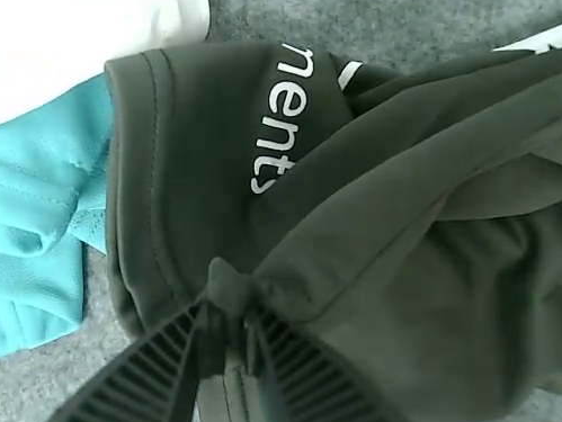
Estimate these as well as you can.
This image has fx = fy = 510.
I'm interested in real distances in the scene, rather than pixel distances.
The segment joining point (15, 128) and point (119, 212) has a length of 0.049m.
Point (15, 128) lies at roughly 0.161m from the camera.
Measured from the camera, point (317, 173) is 0.171m away.
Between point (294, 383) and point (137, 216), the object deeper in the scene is point (137, 216).
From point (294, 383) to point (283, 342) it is 0.013m.
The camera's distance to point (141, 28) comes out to 0.161m.
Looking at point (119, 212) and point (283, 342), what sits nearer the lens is point (283, 342).
